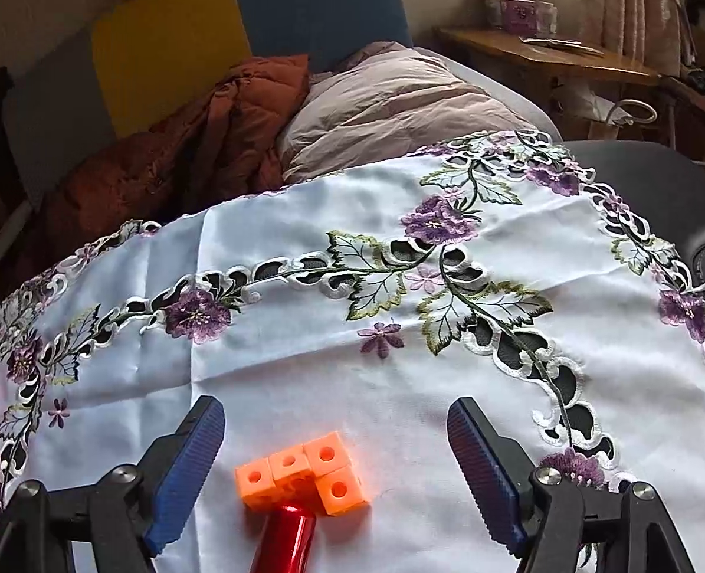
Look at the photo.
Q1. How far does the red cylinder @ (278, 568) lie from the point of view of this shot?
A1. about 12.6 cm

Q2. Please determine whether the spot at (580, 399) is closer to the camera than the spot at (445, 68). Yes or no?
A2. yes

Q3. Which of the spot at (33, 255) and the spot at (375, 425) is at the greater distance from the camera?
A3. the spot at (33, 255)

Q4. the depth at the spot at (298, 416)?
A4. about 20.4 cm

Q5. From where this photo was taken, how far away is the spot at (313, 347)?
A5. about 23.4 cm

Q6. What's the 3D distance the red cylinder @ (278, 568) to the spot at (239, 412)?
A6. about 10.3 cm

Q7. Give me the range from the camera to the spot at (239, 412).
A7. about 20.7 cm

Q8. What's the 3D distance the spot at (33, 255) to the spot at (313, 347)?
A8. about 81.7 cm

